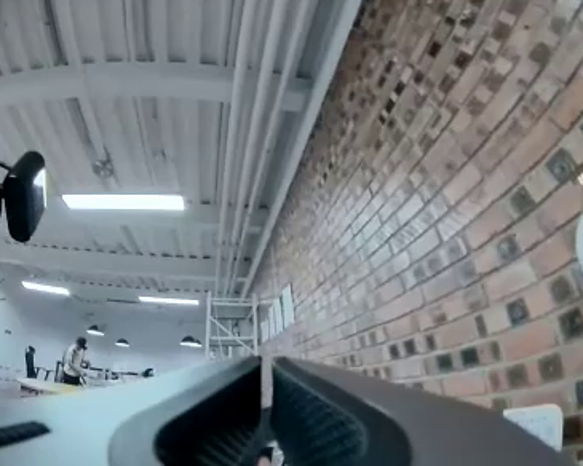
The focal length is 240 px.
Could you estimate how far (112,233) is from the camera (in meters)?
3.255

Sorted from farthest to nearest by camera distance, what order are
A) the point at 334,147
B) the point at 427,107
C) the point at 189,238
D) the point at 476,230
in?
the point at 189,238 → the point at 334,147 → the point at 427,107 → the point at 476,230

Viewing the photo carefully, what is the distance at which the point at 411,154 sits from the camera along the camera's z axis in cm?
68.0

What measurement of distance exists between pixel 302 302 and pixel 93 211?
2889 mm

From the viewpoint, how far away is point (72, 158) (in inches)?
78.68

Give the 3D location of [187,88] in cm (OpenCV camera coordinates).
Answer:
(-71.5, -103.2, 146.1)

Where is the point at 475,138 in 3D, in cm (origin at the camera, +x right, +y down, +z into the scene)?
(42.4, -21.4, 47.1)

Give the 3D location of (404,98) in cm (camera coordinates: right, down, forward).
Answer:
(37.2, -43.1, 69.4)

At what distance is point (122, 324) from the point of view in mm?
4040

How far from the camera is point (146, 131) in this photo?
195.3 centimetres

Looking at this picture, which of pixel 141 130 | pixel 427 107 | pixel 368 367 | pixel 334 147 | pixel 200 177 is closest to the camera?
pixel 427 107

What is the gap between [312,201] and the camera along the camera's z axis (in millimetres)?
1467

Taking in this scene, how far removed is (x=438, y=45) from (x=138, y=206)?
2.384m

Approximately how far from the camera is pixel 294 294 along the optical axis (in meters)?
1.651

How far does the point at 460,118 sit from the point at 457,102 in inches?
1.78

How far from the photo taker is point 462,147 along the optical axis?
507 mm

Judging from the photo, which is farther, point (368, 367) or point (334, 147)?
point (334, 147)

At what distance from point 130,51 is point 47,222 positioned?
10.784 feet

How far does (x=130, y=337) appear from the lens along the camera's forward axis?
156.83 inches

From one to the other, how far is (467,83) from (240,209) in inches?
86.44

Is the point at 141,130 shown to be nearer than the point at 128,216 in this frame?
Yes

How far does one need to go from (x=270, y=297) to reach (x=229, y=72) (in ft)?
6.654

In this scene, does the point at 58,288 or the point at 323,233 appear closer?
the point at 323,233
